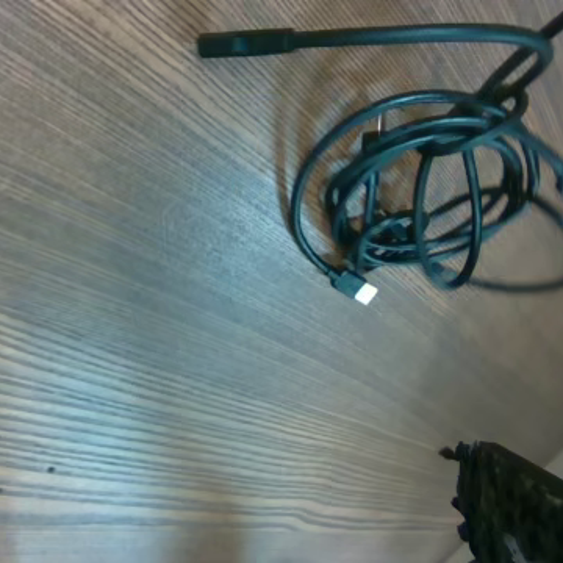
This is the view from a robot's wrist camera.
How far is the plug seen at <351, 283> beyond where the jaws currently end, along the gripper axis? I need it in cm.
22 cm.
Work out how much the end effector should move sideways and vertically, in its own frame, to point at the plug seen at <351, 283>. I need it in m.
0.08 m right, 0.07 m down.
